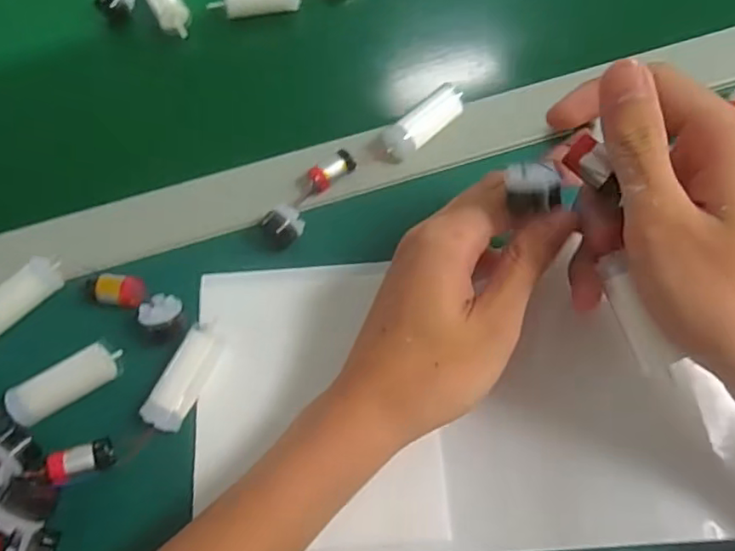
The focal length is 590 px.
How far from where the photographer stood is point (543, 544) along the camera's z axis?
0.857 ft

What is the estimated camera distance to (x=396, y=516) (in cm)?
27.8

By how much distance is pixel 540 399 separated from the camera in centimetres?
28.5

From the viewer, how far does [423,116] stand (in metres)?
0.344

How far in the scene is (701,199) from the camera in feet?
0.695

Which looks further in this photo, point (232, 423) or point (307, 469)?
point (232, 423)

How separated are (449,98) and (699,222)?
182 millimetres

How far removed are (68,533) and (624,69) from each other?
0.306 meters

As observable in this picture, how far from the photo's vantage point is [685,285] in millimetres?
204

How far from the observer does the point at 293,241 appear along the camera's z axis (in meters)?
0.335

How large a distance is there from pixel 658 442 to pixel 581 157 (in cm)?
12.8

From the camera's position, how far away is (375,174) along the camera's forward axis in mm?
355

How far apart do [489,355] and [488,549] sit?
3.67 inches

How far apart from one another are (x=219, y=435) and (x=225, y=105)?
26.7 cm

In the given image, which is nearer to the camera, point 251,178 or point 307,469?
point 307,469

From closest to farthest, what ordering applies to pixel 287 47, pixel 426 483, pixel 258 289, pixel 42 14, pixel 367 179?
pixel 426 483 → pixel 258 289 → pixel 367 179 → pixel 287 47 → pixel 42 14

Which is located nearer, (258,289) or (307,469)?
(307,469)

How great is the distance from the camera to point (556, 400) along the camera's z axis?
282mm

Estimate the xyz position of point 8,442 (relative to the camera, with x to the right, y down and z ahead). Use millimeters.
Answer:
(-170, 79, 281)

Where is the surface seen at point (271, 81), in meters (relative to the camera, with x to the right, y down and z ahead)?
(-0.072, -0.147, 0.449)

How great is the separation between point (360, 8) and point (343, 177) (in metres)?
0.165

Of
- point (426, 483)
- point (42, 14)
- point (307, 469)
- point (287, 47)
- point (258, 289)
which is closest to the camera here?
point (307, 469)

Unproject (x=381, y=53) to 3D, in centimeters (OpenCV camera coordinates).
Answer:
(1.1, -17.0, 45.7)
